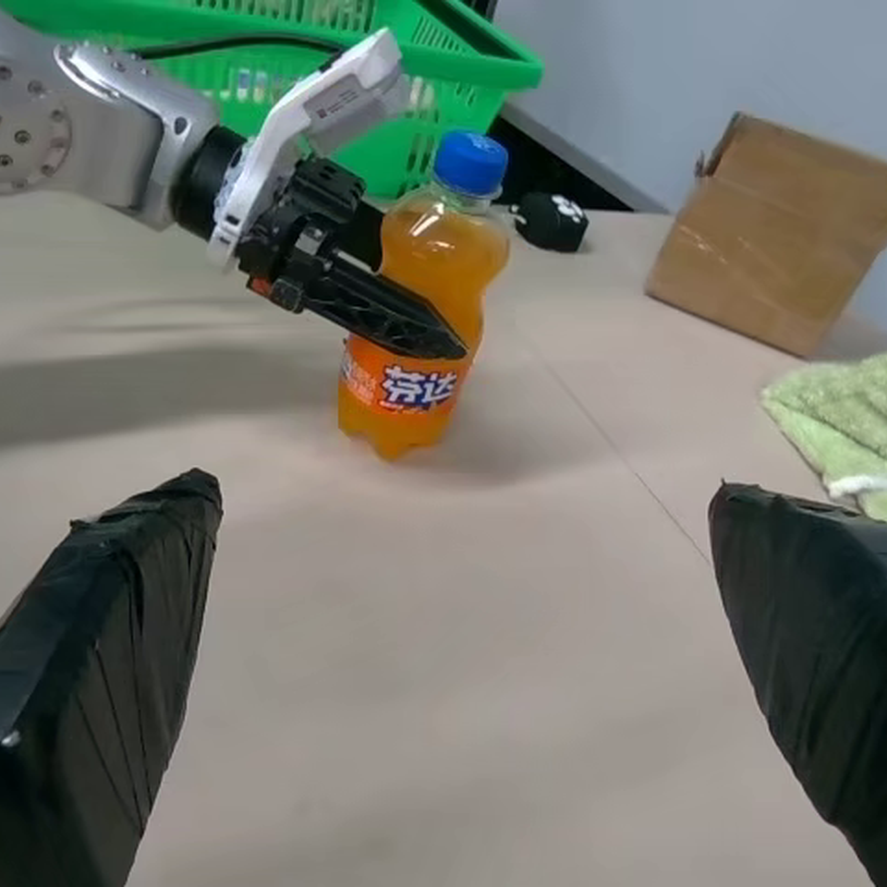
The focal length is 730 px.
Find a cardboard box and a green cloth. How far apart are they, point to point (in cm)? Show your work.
Cardboard box: pixel (786, 231), depth ≈ 50.5 cm
Green cloth: pixel (886, 435), depth ≈ 41.2 cm
Gap in the image plane ≈ 14.4 cm
Depth gap = 50.5 - 41.2 = 9.3 cm
Total distance = sqrt(gap in the image plane^2 + depth gap^2) = sqrt(14.4^2 + 9.3^2) = 17.1 cm
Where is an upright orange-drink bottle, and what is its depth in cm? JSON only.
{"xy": [440, 255], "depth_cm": 30.1}
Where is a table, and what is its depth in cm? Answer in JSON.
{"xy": [359, 610], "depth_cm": 28.9}
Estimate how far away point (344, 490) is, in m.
0.341
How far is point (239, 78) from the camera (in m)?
0.510
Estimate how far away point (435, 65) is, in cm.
54.5
